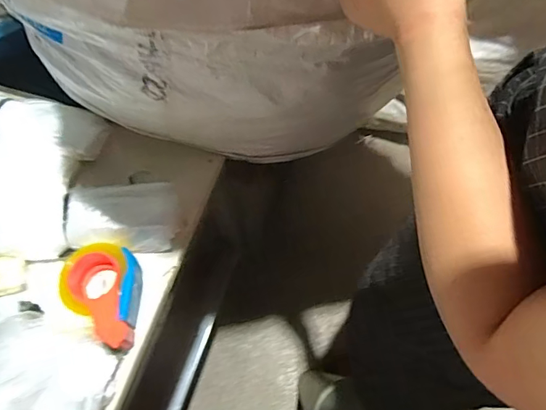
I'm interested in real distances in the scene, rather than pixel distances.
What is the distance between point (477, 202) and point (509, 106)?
6.61 inches

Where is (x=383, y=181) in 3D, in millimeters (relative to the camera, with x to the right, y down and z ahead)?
(375, -79, 1574)

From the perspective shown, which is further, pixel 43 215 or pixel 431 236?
pixel 43 215

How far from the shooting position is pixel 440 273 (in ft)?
0.969

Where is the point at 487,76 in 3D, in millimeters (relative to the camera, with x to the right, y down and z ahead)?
(569, -341, 1235)

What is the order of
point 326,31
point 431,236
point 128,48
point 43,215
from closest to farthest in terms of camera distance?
point 431,236
point 326,31
point 128,48
point 43,215

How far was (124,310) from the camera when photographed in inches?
26.92

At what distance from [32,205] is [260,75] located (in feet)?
1.703

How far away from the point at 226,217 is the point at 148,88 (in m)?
0.904

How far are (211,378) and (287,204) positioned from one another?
0.584 meters

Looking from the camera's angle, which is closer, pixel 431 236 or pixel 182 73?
pixel 431 236

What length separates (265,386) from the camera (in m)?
1.276

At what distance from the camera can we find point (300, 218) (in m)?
1.524

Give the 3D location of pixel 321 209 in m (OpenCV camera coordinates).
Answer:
(0.160, 0.015, 1.540)

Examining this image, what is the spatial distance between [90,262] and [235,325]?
0.680 meters

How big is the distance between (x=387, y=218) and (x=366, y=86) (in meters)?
1.002

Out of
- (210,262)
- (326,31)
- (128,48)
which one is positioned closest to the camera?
(326,31)

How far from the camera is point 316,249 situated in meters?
1.507

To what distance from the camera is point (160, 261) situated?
0.772m

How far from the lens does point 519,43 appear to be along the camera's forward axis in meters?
1.154

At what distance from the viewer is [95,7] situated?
1.239 ft

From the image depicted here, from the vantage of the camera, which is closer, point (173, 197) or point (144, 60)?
point (144, 60)

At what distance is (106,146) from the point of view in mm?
870
